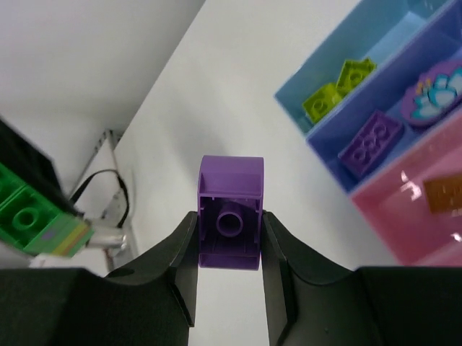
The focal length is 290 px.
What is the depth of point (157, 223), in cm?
57.4
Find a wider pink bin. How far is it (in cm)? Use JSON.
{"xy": [424, 238], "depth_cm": 26.4}
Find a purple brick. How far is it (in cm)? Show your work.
Position in the image: (369, 147)
Opposite edges: (349, 170), (392, 119)
Span in pixels = √((392 - 349)² + (170 - 119)²) = 67 px
Physical span ≈ 6.6 cm
Distance = focal length × physical span / span in pixels = 290 × 6.6 / 67 = 28.6 cm
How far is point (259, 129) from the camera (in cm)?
43.1
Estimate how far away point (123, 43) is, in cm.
68.1
